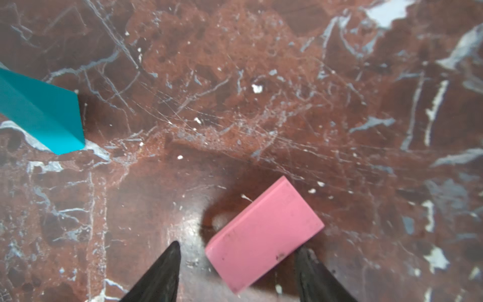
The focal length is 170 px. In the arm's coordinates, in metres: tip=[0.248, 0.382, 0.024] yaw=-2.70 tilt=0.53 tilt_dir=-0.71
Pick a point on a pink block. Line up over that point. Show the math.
Pink block: at (279, 221)
Going straight down, the gripper lands at: (233, 249)
Gap right in the picture: about 0.024 m
Gap up in the picture: about 0.016 m
Picture right, in the arm's axes = (cos(yaw), sin(yaw)) = (cos(-2.70), sin(-2.70)) = (-0.904, -0.427)
Picture up, in the arm's axes = (-sin(yaw), cos(yaw)) = (0.427, -0.904)
Move = gap right * picture right + gap up * picture up = 0.024 * (-0.904, -0.427) + 0.016 * (0.427, -0.904) = (-0.015, -0.025) m
Goal = tip + move = (0.248, 0.382) + (-0.015, -0.025) = (0.233, 0.357) m
Length of the move = sqrt((-0.015)^2 + (-0.025)^2) = 0.029 m
Lined up before the move (within 0.02 m)? 0.029 >= 0.02, so no
